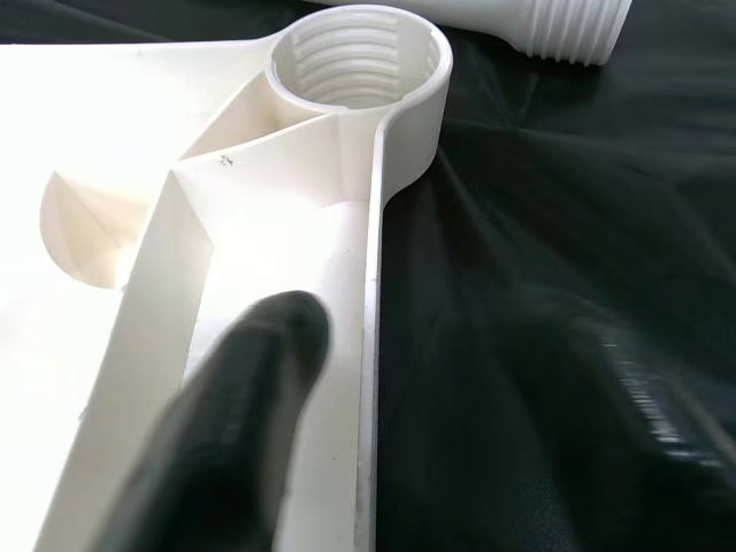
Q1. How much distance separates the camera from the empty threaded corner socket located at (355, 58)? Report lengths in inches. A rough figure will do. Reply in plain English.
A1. Seen from the camera, the empty threaded corner socket located at (355, 58) lies at a depth of 7 inches.

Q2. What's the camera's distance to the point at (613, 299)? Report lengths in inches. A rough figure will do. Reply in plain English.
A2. By my estimate, the point at (613, 299) is 5 inches from the camera.

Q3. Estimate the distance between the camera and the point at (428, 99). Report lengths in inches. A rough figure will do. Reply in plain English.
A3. The camera is separated from the point at (428, 99) by 6 inches.

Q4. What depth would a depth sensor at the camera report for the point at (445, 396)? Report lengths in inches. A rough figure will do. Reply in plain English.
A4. Relative to the camera, the point at (445, 396) sits at a depth of 5 inches.

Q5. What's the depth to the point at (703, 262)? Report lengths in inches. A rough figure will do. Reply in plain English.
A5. The point at (703, 262) sits 6 inches from the camera.

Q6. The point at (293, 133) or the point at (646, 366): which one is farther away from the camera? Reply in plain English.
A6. Of the point at (293, 133) and the point at (646, 366), the more remote from the camera is the point at (293, 133).

